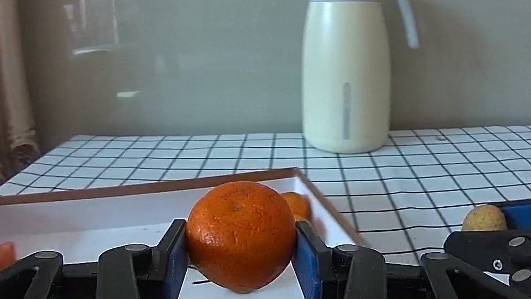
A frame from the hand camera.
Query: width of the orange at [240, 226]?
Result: 38 mm
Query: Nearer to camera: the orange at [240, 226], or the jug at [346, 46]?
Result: the orange
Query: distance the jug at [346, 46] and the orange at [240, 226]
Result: 461 mm
